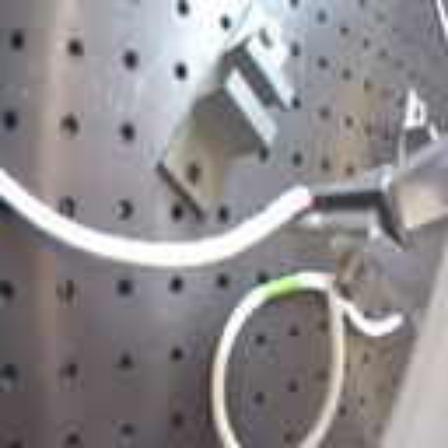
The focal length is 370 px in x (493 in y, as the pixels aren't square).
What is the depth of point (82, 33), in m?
0.134
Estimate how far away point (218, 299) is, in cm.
17.3
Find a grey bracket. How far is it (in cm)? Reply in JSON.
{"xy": [229, 120], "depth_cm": 15.6}
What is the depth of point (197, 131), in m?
0.162
